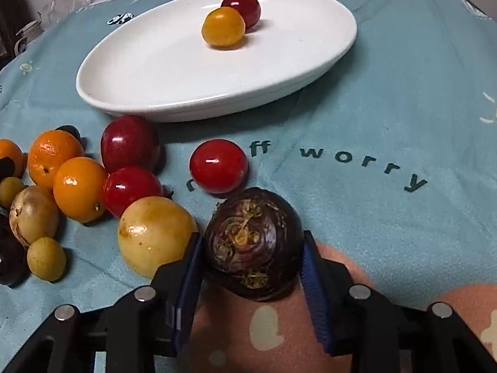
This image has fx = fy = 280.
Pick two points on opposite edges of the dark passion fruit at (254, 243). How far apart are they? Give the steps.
Real size ≈ 4.4 cm
Endpoints: (235, 293), (275, 193)
Size in pixels = √((275 - 235)² + (293 - 193)²) = 108 px
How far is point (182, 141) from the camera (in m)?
0.180
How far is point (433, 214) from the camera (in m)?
0.114
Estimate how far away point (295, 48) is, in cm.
23.2
